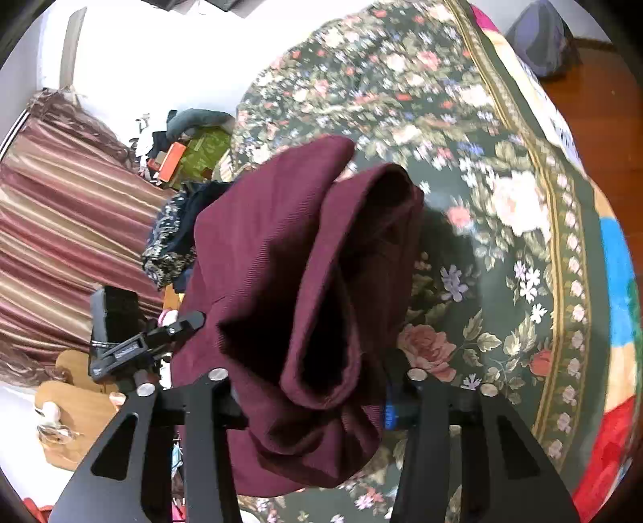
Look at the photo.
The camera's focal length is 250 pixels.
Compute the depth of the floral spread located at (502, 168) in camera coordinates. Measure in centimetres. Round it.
roughly 14 centimetres
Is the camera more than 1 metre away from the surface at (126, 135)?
yes
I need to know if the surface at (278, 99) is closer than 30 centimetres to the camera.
no
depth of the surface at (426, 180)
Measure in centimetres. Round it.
roughly 18 centimetres
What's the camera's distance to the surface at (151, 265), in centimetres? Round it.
roughly 43 centimetres
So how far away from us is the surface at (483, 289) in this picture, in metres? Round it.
roughly 0.13 metres
